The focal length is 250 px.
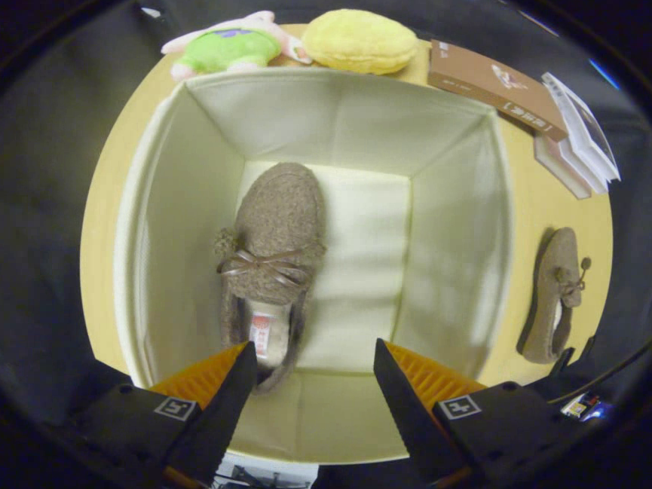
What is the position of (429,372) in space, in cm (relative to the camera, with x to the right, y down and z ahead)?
(5.0, 7.0, 9.6)

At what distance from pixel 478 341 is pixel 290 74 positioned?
8.16 inches

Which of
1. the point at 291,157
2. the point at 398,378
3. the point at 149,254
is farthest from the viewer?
the point at 291,157

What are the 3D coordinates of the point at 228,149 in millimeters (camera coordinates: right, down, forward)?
(-87, -99, 195)

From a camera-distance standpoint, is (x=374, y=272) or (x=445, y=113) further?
(x=374, y=272)

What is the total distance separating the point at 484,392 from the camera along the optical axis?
61 mm

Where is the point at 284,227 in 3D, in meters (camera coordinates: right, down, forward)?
(-0.031, -0.014, 0.183)

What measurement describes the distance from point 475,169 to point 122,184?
0.406m

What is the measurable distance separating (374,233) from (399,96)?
0.159 metres

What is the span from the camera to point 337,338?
0.803 feet

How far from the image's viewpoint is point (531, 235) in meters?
0.274

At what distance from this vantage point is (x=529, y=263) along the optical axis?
0.271 m

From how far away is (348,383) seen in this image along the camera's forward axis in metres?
0.229

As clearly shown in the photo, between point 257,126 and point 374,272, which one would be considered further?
point 374,272

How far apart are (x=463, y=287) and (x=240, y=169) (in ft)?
0.761

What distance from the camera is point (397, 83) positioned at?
105 mm

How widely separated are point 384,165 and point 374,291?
147 millimetres

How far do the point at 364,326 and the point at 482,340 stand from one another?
5.84 inches

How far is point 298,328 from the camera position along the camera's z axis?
199 millimetres

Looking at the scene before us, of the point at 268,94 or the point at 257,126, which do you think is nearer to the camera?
the point at 268,94

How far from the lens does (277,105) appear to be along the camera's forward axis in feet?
0.461

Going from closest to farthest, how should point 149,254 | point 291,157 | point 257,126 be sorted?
point 149,254
point 257,126
point 291,157

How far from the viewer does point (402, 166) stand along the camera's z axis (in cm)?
22.1
